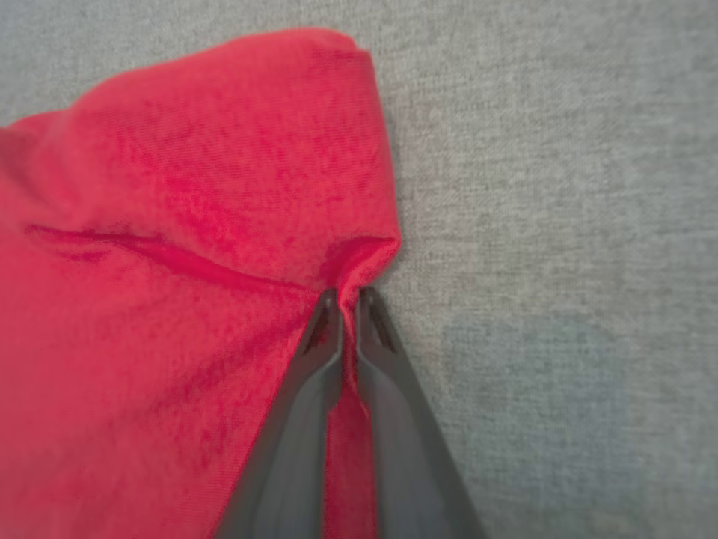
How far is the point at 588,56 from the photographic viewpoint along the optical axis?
8.8 cm

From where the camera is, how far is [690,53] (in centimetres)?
8.4

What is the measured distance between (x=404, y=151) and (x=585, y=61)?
46 mm

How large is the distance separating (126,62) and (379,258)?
11.4 cm

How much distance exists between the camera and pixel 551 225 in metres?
0.09

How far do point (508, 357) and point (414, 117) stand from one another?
0.06m

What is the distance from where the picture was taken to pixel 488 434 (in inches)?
3.58

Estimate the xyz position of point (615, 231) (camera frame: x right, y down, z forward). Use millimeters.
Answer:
(57, -9, 85)

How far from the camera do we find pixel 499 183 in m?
0.09

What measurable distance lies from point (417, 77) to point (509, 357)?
0.07 m

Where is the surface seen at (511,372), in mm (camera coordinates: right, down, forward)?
(36, 24, 90)

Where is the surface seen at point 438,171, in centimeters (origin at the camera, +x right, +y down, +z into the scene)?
(2.0, -2.5, 9.4)

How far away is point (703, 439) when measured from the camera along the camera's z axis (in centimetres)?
8.2

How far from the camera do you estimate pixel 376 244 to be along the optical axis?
0.303ft

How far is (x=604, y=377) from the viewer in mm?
85

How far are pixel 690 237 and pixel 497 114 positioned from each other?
50 millimetres

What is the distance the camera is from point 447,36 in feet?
0.31

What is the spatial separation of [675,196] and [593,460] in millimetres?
62
